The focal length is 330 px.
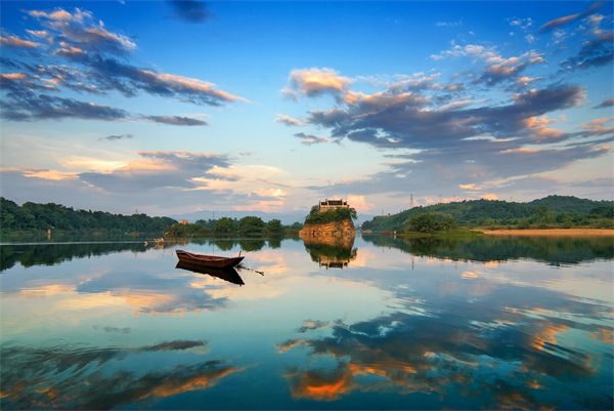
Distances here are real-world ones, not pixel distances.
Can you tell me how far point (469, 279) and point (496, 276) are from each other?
359cm

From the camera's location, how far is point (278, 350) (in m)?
12.8

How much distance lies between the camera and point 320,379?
10289 mm

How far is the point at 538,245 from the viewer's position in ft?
228

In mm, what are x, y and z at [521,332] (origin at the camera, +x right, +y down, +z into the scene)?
(9532, 5642, 14602)

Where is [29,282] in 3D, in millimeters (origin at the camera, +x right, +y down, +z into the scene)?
(-24283, 6708, 28703)

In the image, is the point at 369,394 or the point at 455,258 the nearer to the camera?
the point at 369,394

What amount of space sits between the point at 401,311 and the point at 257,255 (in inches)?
1633

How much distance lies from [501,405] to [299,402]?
545cm

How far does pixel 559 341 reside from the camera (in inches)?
530

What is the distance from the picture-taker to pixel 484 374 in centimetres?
1054

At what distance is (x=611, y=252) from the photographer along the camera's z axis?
50656mm

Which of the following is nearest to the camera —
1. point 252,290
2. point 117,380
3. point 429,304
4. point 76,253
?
point 117,380

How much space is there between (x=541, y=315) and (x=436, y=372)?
10493mm

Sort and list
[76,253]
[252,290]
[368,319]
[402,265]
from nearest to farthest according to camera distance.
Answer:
1. [368,319]
2. [252,290]
3. [402,265]
4. [76,253]

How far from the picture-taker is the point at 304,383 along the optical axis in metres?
10.1

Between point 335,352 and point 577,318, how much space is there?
43.9 feet

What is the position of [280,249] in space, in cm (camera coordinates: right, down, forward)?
(-580, 977, 7294)

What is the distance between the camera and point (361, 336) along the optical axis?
14.3m

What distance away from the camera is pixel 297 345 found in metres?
13.2

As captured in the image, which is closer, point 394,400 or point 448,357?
point 394,400

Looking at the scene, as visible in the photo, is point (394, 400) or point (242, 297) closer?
point (394, 400)

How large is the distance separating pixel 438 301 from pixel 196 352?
1516cm
